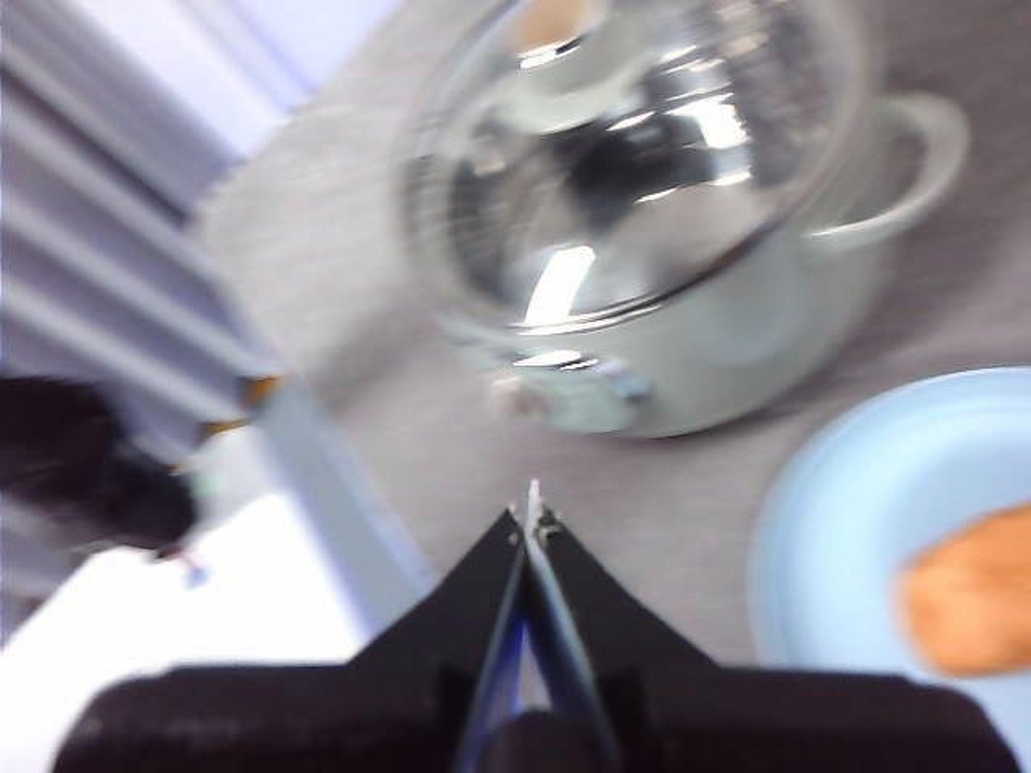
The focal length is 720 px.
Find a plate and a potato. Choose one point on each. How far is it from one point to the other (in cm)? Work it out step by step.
Plate: at (870, 516), depth ~ 34.4 cm
Potato: at (967, 598), depth ~ 27.1 cm
Difference in the image plane ~ 1.8 cm
Depth difference = 34.4 - 27.1 = 7.3 cm
Distance = sqrt(difference in the image plane**2 + depth difference**2) = sqrt(1.8**2 + 7.3**2) = 7.5 cm
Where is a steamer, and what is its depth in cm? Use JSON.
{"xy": [677, 242], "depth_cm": 44.8}
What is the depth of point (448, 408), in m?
0.500
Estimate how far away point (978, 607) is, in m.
0.268
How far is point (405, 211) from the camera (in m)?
0.393
